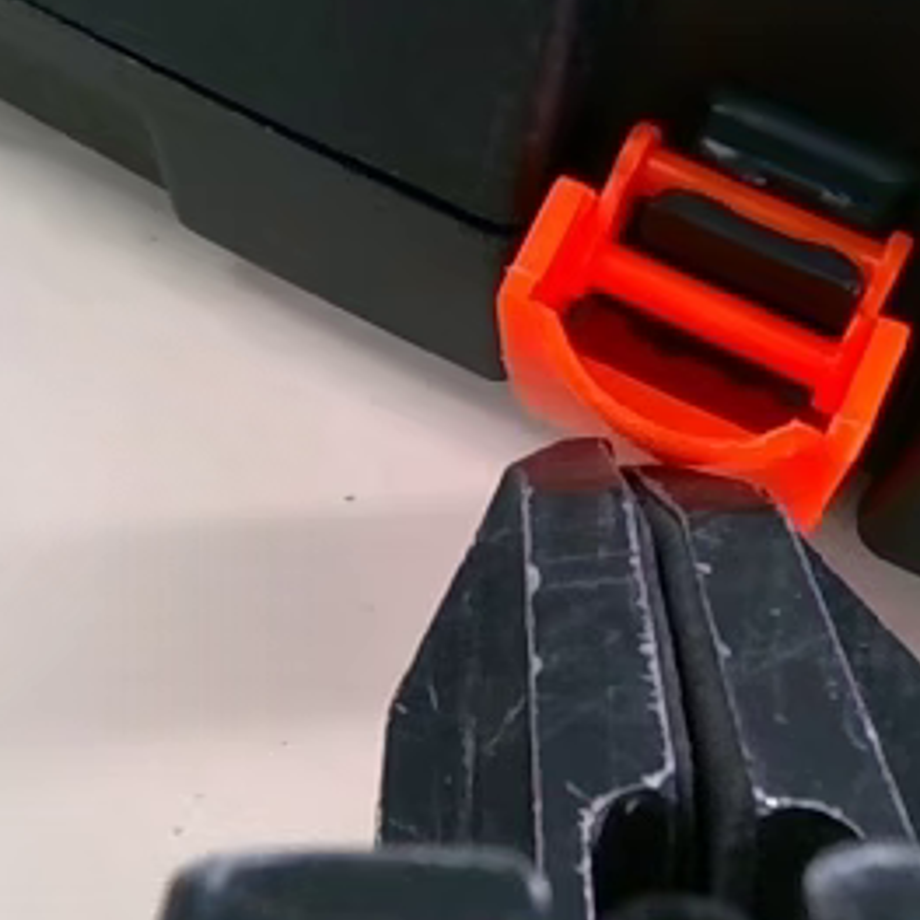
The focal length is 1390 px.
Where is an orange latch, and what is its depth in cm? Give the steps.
Pixel: (697, 306)
Edge pixels: (523, 238), (886, 393)
Span in pixels = √((886 - 523)² + (393 - 238)²) = 395 px
True span ≈ 2.8 cm
Distance = focal length × true span / span in pixels = 1390 × 2.8 / 395 = 9.9 cm
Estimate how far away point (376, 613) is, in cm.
12.8
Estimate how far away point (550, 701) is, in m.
0.067
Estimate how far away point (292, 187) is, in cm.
12.6
